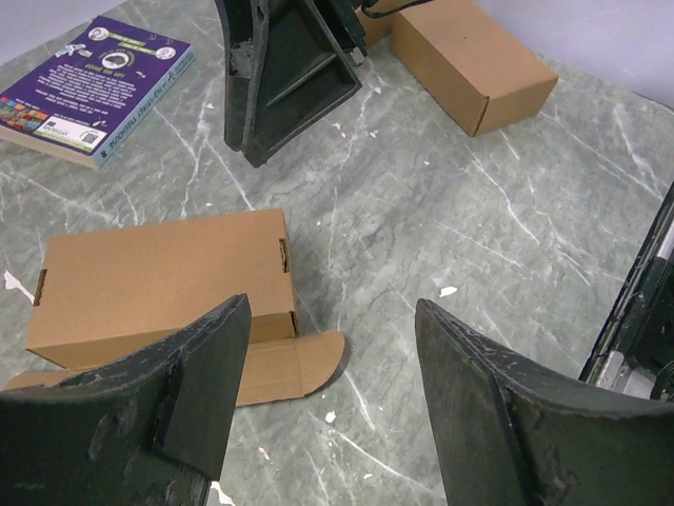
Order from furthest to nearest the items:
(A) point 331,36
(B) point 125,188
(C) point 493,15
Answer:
(C) point 493,15 → (B) point 125,188 → (A) point 331,36

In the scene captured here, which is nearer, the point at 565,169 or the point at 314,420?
the point at 314,420

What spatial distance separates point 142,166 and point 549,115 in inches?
17.71

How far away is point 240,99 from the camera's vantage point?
28.0 cm

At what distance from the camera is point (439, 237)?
0.381m

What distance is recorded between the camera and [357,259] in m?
0.368

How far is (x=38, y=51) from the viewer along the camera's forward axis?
0.515 m

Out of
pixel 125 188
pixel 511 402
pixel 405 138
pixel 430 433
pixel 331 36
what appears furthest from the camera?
pixel 405 138

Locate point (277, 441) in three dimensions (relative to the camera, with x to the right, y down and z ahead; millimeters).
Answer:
(-41, 132, 292)

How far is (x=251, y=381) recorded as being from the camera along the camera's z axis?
1.010 ft

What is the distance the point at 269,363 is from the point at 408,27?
0.404 m

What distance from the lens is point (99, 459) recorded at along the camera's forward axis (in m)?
0.066

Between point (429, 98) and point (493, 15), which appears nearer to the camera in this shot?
point (429, 98)

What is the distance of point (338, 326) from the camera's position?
13.24 inches

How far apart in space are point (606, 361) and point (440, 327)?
0.896ft

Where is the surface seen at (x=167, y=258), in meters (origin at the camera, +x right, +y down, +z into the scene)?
(-0.125, 0.002, 0.306)

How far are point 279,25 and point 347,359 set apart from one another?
0.232m

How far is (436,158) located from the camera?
1.413 feet

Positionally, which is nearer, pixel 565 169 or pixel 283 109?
pixel 283 109

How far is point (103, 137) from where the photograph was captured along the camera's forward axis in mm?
413

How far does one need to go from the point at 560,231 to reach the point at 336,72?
27.1 cm

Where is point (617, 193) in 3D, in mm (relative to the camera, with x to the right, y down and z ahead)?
(284, -63, 412)

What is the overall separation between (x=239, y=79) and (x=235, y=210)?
0.143m
